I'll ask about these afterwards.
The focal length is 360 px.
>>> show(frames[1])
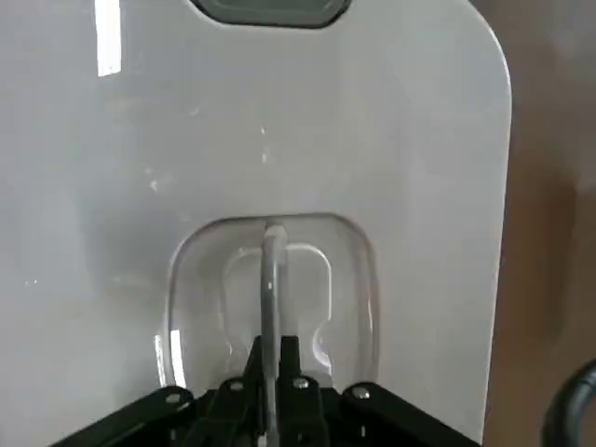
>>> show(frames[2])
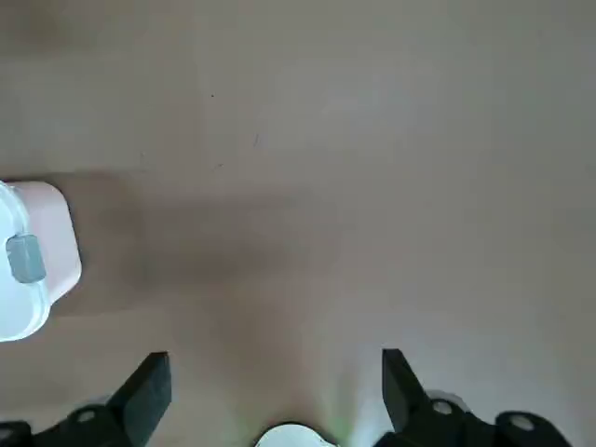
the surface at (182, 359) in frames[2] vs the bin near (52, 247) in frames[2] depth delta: 0.149 m
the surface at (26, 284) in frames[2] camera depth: 0.487 m
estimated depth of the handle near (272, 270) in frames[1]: 0.154 m
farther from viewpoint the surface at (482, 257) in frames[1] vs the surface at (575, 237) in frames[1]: the surface at (575, 237) in frames[1]
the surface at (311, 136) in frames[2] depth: 0.590 m
